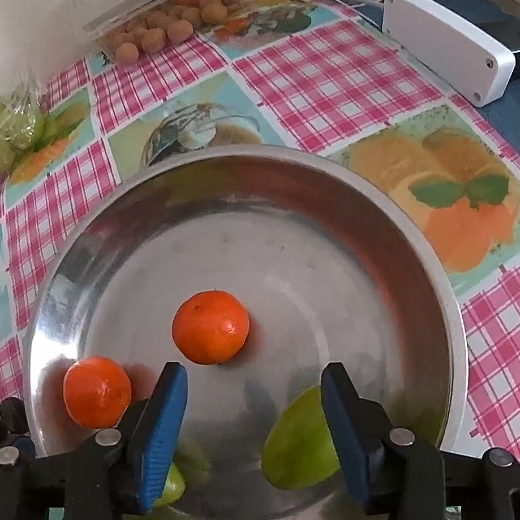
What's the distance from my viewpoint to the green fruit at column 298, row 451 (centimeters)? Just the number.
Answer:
13.0
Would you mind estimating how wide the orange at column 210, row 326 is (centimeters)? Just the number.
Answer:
3.6
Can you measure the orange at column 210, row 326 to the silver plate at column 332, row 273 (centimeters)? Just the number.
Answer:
7.0
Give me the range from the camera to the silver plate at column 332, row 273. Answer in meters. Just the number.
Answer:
0.178
